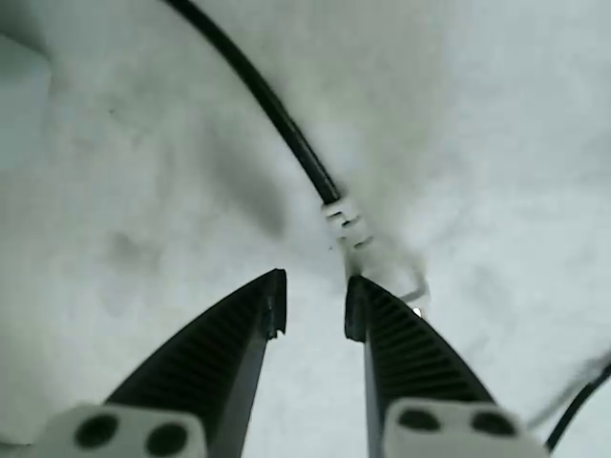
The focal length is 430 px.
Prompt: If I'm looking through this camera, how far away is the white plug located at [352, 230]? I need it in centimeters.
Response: 13.0

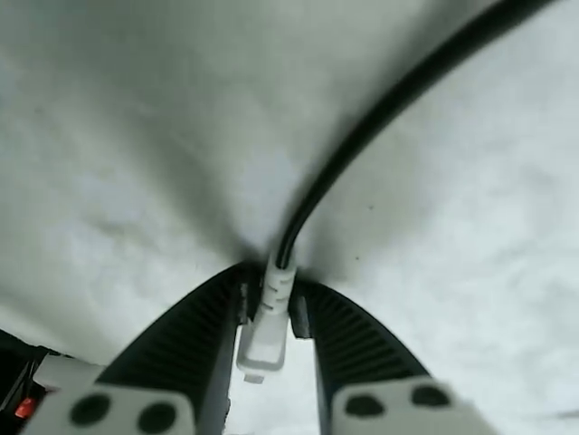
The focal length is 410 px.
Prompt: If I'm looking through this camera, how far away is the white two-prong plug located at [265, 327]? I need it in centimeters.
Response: 12.8

